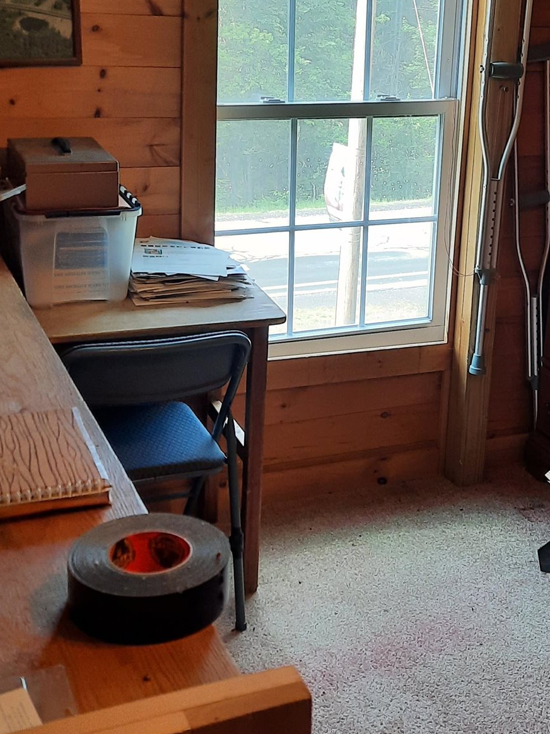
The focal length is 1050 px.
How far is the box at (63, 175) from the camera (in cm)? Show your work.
Edges: (7, 174), (119, 174)
Physical size ≈ 28.0 cm
Size in the image = 119 − 7 = 112 px
Distance = focal length × physical size / size in the image = 1050 × 28.0 / 112 = 262.5 cm
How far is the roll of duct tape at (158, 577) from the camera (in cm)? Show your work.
Edges: (66, 565), (228, 565)
Physical size ≈ 15.6 cm
Size in the image = 228 − 66 = 162 px
Distance = focal length × physical size / size in the image = 1050 × 15.6 / 162 = 101.1 cm
